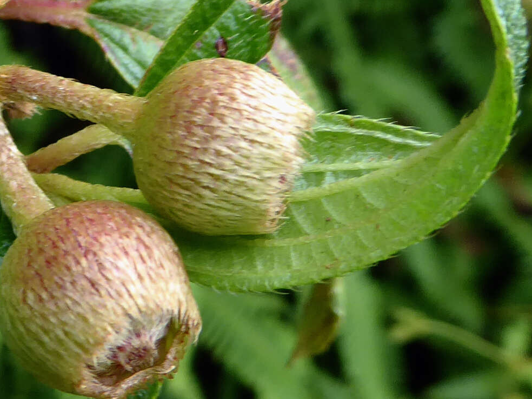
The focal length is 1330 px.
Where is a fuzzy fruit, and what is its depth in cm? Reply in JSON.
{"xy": [95, 300], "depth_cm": 6.8}
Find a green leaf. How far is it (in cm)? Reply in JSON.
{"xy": [378, 186], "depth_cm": 7.1}
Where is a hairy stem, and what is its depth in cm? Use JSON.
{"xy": [58, 95], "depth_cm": 7.8}
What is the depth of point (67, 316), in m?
0.069
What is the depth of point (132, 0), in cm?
9.5
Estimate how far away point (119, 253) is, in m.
0.069
